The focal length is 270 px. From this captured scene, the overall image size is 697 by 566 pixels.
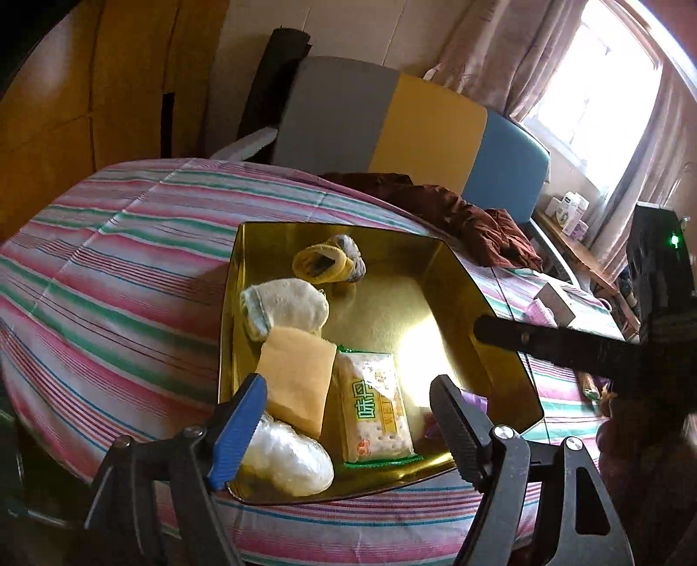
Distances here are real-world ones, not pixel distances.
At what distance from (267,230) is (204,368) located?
0.17 meters

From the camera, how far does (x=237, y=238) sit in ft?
0.83

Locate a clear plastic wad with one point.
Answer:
(288, 455)

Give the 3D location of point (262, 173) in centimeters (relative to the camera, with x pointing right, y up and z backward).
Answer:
(-17.6, 27.2, -48.9)

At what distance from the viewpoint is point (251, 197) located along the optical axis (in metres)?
0.41

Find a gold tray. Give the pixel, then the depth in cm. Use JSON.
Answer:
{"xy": [435, 279], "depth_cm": 37.1}

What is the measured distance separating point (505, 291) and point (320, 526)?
461 millimetres

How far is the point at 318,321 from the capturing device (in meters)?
0.24

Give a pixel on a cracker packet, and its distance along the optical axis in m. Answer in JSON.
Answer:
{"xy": [376, 407], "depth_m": 0.194}

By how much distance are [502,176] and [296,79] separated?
89.8 cm

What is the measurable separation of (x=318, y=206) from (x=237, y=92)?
3.612ft

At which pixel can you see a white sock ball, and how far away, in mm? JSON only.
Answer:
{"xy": [283, 306], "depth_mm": 227}

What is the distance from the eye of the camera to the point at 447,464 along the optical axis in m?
0.19

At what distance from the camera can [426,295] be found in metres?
0.35

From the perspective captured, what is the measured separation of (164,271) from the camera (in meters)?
0.27

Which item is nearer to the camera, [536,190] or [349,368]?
[349,368]

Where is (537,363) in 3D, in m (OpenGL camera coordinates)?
(0.291, -0.090, -0.326)

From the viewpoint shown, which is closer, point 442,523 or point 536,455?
point 536,455

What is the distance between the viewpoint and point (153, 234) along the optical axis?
30.0 centimetres

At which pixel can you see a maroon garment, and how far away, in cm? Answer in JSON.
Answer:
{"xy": [479, 218], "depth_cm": 46.1}

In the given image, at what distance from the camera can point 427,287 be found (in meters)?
0.36

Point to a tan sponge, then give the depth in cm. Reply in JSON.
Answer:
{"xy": [296, 377], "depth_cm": 18.5}

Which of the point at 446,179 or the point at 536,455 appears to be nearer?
the point at 536,455
